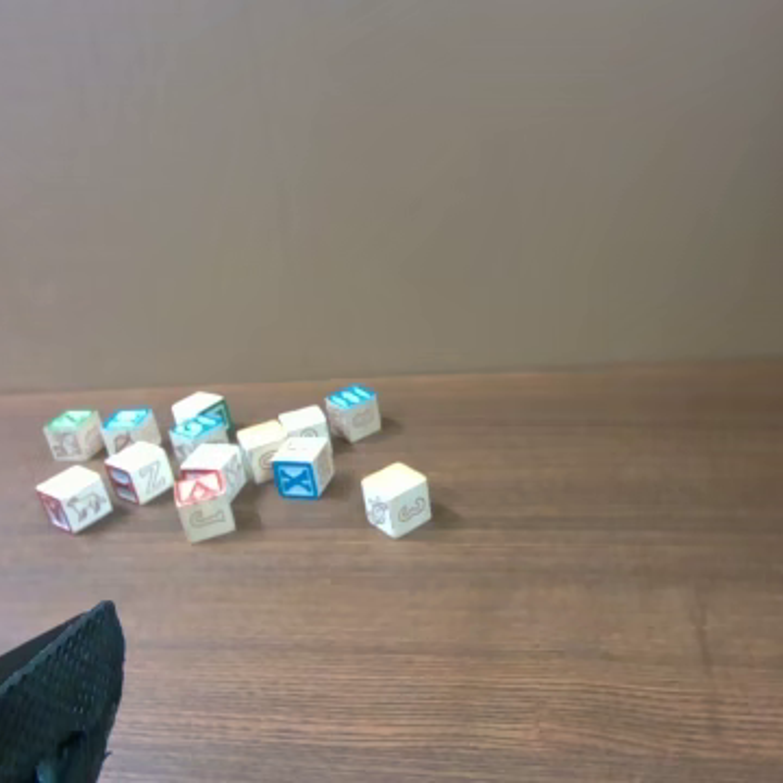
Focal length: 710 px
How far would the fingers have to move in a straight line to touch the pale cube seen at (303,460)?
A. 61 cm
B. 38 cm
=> B
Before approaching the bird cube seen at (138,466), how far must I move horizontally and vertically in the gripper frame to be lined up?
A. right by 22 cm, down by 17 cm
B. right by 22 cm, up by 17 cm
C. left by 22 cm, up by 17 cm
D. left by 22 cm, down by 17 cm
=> D
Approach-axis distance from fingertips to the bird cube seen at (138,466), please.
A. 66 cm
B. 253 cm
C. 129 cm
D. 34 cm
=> D
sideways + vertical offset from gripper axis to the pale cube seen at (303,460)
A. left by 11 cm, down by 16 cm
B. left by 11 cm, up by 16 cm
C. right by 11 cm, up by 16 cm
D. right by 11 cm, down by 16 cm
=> A
